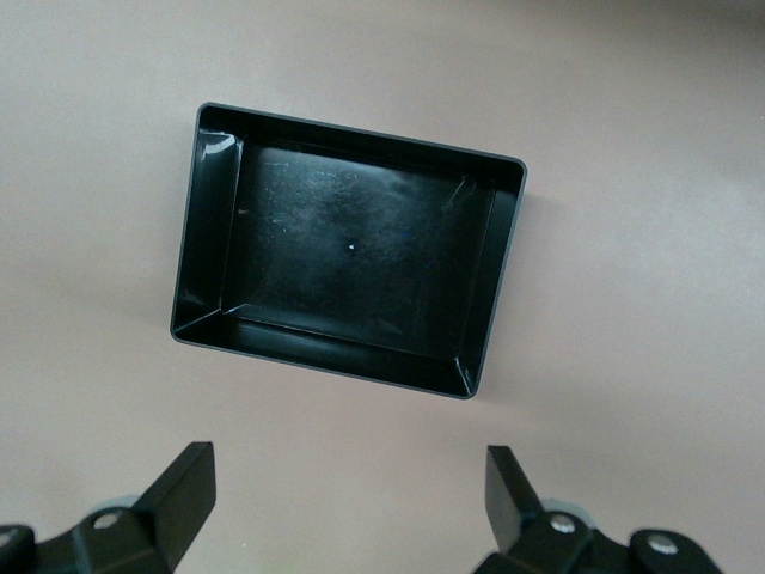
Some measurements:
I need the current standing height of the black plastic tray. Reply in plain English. Its top is 8.7 cm up.
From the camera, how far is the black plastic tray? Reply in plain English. Approximately 55.6 cm.
